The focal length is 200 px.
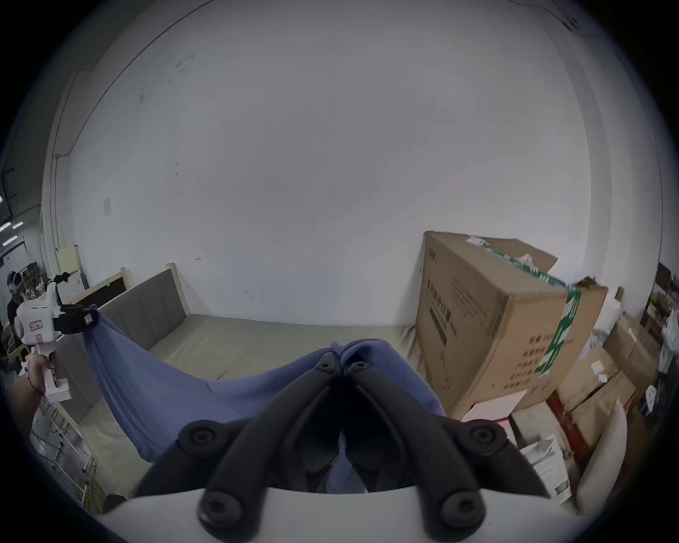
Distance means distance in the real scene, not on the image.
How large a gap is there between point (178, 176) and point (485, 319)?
153.6cm

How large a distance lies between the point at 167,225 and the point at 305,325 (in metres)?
1.119

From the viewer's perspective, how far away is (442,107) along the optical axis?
2.045ft

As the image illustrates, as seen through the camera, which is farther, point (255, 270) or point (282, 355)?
point (255, 270)

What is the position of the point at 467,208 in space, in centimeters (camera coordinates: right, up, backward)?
(59.0, 29.4, -77.6)

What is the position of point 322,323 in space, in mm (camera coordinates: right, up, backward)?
(-91, -284, -1075)

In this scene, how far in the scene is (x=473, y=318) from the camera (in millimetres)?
426

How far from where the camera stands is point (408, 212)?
0.832 metres

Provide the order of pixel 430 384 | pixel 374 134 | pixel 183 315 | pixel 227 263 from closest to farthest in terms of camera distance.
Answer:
pixel 430 384, pixel 374 134, pixel 227 263, pixel 183 315

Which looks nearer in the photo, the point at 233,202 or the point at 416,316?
the point at 233,202

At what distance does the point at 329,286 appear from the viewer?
3.273 feet

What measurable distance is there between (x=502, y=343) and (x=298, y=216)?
2.906 ft

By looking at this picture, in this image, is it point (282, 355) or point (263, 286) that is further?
point (263, 286)

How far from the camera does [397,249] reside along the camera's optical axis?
0.898m

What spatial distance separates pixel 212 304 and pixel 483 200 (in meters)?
1.653

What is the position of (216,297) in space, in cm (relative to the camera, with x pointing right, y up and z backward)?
(-77.1, -15.9, -111.0)

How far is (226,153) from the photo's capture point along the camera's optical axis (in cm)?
80.2

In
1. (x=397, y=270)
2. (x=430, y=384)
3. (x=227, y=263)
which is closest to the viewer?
(x=430, y=384)

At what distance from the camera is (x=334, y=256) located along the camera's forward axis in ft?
3.088

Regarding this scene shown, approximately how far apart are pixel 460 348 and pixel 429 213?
59.3 cm

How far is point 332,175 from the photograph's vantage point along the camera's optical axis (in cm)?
81.1

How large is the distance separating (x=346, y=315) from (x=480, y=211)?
2.815 ft

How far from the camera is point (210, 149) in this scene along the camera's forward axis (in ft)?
2.607
